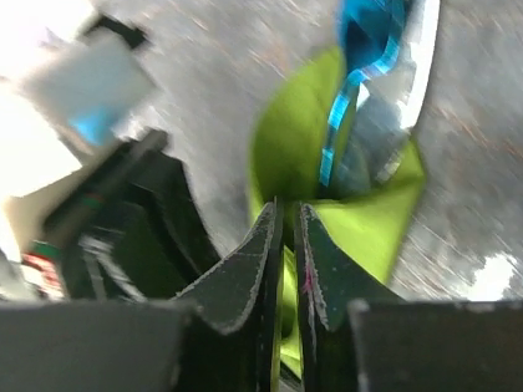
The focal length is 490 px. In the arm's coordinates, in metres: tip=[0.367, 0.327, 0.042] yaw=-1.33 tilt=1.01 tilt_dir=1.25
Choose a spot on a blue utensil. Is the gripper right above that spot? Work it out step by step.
Blue utensil: at (362, 10)
Spot straight below the gripper: (351, 190)
Error right in the picture: about 0.004 m
Error up in the picture: about 0.059 m
Picture right, in the arm's axes = (cos(yaw), sin(yaw)) = (cos(-1.33), sin(-1.33)) = (0.238, -0.971)
Picture up, in the arm's axes = (-sin(yaw), cos(yaw)) = (0.971, 0.238)
Move = error right * picture right + error up * picture up = 0.004 * (0.238, -0.971) + 0.059 * (0.971, 0.238) = (0.058, 0.010) m
Goal = tip + move = (0.367, 0.327) + (0.058, 0.010) = (0.425, 0.337) m
Length of the move = sqrt(0.058^2 + 0.010^2) = 0.059 m
Lined up (within 0.02 m)? 0.059 >= 0.02, so no
